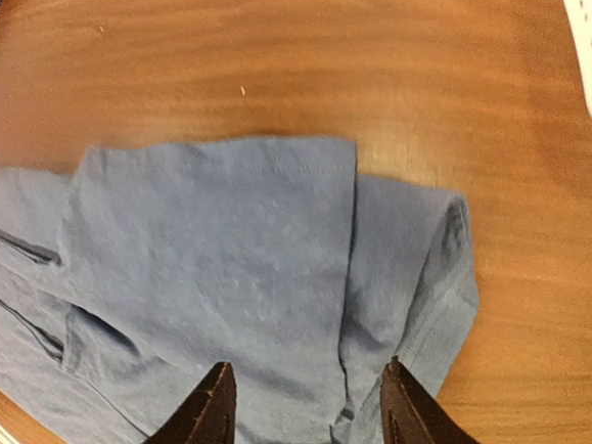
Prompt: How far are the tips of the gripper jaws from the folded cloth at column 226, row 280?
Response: 96 mm.

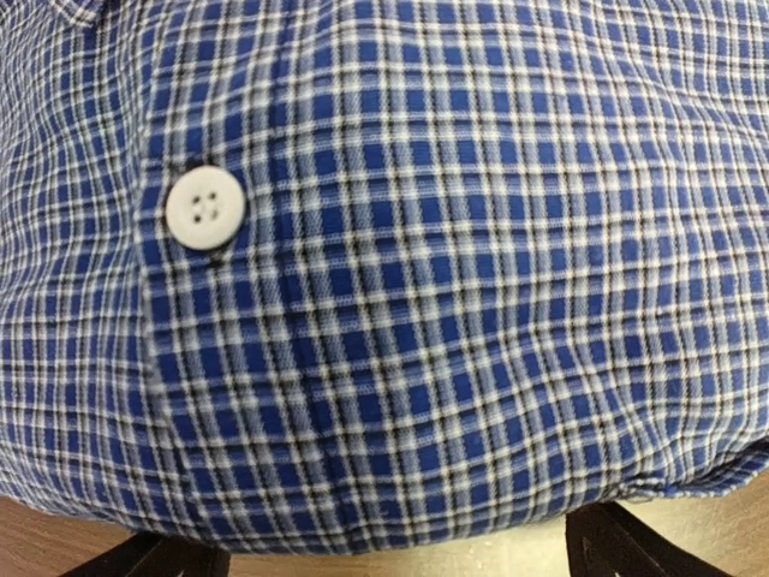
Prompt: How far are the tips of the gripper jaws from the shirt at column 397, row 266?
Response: 64 mm.

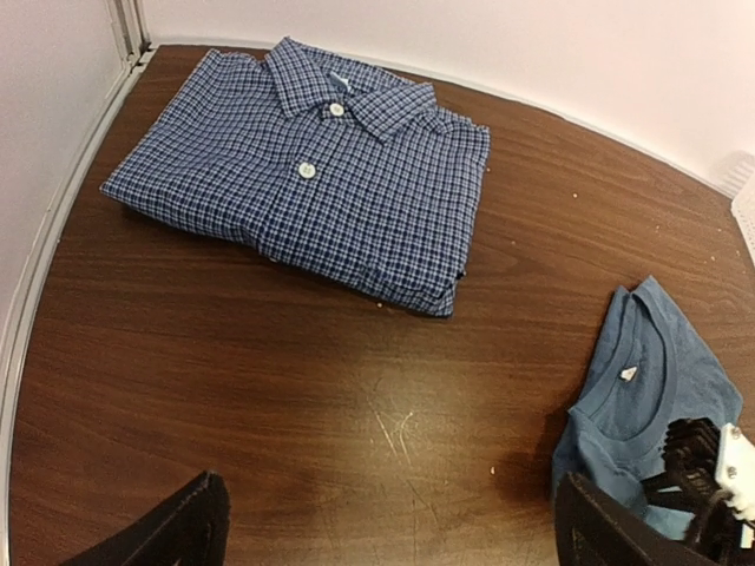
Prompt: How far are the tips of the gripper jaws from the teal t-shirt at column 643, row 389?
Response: 325 mm.

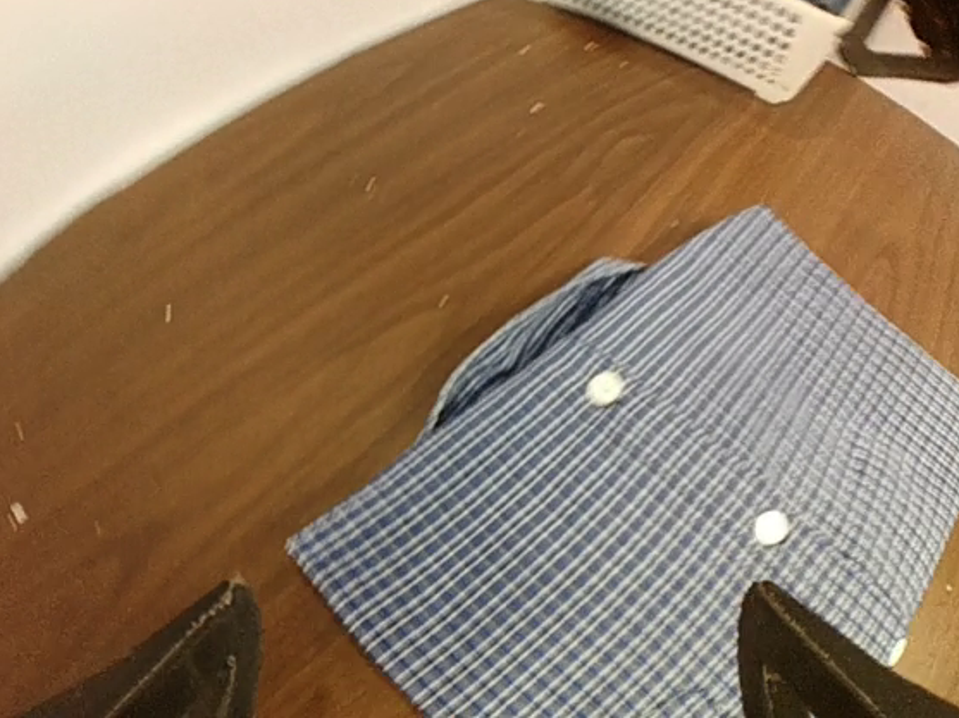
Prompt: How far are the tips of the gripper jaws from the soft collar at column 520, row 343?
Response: 174 mm.

